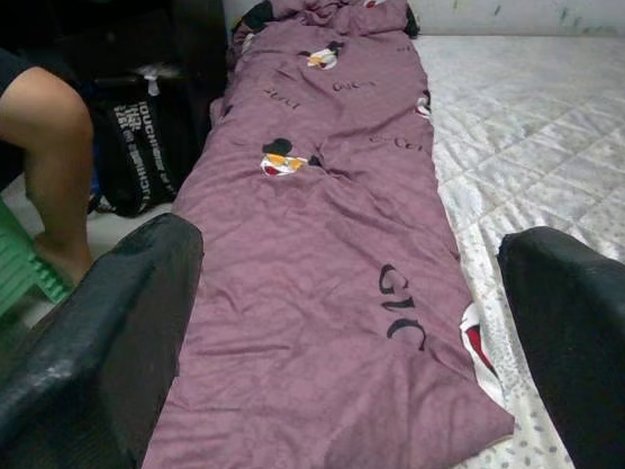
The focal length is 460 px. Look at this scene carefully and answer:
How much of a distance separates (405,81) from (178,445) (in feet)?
2.74

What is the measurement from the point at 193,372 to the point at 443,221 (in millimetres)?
381

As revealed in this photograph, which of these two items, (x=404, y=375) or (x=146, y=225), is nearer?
(x=146, y=225)

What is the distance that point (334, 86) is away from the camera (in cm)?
97.4

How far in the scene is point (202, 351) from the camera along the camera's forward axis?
0.50 metres

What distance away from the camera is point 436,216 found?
64.1 cm

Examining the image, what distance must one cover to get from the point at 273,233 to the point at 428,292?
0.23 meters

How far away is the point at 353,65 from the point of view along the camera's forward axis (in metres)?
1.05

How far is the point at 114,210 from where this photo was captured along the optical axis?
4.372ft

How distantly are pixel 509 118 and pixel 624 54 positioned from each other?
535mm

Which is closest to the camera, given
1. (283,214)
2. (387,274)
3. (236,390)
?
(236,390)

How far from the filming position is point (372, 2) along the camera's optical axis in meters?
1.26

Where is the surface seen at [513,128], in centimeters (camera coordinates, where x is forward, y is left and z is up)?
(87.7, -39.0, 20.5)

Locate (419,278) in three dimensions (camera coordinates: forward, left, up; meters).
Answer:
(0.549, -0.129, -0.052)

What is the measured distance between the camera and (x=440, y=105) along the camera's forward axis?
0.96 meters

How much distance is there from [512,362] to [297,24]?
104.2cm

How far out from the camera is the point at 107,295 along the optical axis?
0.07m

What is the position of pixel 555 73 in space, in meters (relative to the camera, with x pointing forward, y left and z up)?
(1.080, -0.586, 0.387)

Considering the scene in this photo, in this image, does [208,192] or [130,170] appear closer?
[208,192]

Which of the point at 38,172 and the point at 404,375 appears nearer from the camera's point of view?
the point at 404,375

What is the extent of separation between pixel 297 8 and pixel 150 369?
4.336ft

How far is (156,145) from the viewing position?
4.022 ft

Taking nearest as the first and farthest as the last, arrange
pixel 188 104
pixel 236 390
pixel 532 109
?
pixel 236 390, pixel 532 109, pixel 188 104
